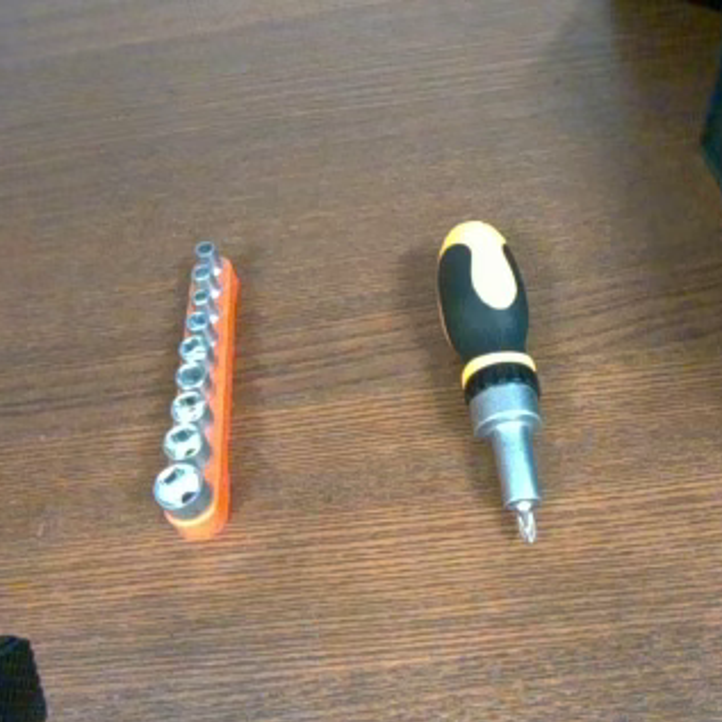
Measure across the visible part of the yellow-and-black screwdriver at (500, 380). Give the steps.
Actual size ≈ 2.2 cm
Edge pixels: (464, 387), (534, 375)
Size in pixels = √((534 − 464)² + (387 − 375)²) = 71 px
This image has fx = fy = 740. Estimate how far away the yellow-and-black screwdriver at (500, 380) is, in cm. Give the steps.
Depth = focal length × actual size ÷ size in pixels = 740 × 2.2 ÷ 71 = 22.9 cm
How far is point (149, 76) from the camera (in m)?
0.406
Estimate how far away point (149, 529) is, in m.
0.245
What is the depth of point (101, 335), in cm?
29.8
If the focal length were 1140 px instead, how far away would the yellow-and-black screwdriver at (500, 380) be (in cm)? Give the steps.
Depth = focal length × actual size ÷ size in pixels = 1140 × 2.2 ÷ 71 = 35.3 cm
